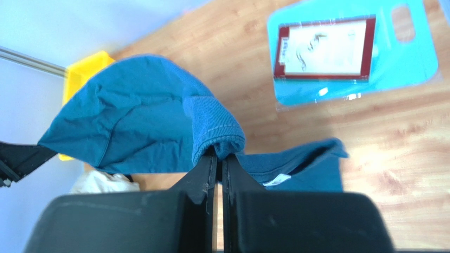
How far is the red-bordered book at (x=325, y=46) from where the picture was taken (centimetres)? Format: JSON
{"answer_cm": 49.2}

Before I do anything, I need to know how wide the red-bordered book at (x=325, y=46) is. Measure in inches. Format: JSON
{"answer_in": 5.2}

